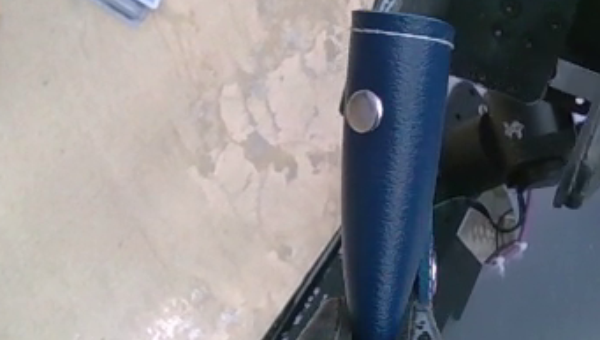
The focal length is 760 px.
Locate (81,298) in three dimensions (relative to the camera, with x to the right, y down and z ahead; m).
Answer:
(-0.120, 0.072, 0.444)

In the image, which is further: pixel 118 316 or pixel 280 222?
pixel 280 222

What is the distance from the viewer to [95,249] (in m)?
0.458

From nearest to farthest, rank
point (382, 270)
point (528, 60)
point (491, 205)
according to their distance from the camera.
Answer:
point (382, 270) → point (528, 60) → point (491, 205)

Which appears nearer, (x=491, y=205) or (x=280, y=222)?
(x=280, y=222)

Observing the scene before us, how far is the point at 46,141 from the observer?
46.1 cm

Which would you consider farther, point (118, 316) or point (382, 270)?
point (118, 316)

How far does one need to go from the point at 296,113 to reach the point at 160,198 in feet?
0.457

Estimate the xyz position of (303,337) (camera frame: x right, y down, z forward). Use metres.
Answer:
(0.001, 0.026, 0.117)

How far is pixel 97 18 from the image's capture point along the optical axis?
20.01 inches

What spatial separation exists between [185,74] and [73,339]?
19.2 cm

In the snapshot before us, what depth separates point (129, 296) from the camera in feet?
1.511

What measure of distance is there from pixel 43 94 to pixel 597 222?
0.581 metres

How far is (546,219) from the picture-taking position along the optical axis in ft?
2.400

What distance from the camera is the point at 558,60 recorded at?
223 mm

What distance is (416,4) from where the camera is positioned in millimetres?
187

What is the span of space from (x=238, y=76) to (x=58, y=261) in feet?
0.626

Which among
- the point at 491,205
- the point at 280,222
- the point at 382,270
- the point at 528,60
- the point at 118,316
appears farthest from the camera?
the point at 491,205

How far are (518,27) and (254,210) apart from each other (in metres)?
0.334

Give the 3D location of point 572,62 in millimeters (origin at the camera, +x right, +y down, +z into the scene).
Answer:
(83, -33, 221)

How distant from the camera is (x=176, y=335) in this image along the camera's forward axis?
0.471 metres

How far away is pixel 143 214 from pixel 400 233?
1.248 ft

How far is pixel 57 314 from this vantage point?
17.08 inches
